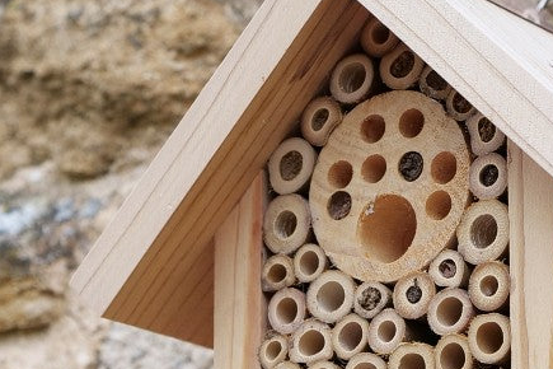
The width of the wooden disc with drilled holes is 5.2 centimetres.
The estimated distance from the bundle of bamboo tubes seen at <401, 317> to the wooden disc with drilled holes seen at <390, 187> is 3.7 centimetres.
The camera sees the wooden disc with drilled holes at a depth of 69.1 centimetres.
